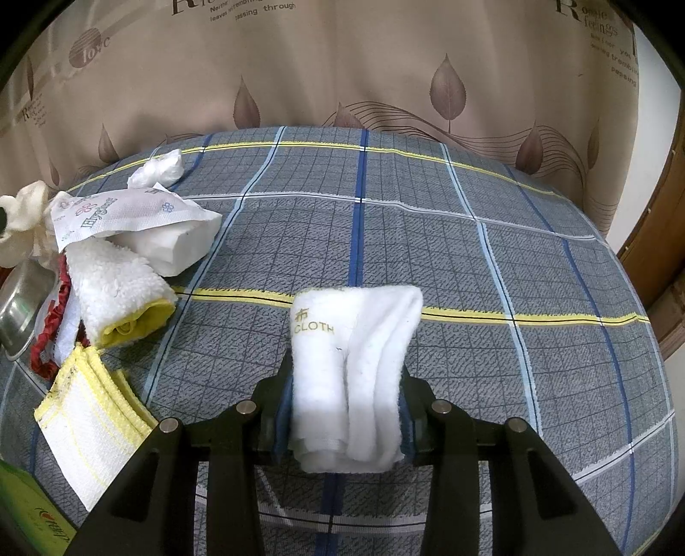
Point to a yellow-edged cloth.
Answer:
(90, 419)

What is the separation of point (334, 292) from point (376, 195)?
0.436 feet

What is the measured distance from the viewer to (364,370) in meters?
0.089

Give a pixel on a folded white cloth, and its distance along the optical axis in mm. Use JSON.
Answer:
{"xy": [351, 368], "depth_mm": 92}

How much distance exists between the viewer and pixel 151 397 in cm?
10.4

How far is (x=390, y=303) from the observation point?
0.105 metres

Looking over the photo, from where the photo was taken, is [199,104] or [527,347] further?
[199,104]

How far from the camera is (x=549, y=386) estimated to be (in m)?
0.110

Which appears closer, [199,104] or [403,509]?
[403,509]

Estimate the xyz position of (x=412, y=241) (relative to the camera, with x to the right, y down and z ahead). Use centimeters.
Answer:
(5.1, -3.4, 18.1)

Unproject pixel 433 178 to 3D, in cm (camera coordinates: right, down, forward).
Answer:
(9.6, -11.7, 24.5)

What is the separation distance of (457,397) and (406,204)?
0.160 meters

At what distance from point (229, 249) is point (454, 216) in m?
0.182

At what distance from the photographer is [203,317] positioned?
0.450ft

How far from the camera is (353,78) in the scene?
9.64 inches

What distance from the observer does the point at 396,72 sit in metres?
0.236

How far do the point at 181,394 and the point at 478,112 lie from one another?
1.375 ft

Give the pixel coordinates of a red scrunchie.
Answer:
(52, 325)

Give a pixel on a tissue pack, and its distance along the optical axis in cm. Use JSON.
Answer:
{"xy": [129, 214], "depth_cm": 9.9}

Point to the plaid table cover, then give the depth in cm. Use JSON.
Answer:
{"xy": [471, 265], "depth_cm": 16.9}

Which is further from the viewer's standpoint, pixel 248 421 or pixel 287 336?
pixel 287 336

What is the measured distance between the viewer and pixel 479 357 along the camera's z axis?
0.126m
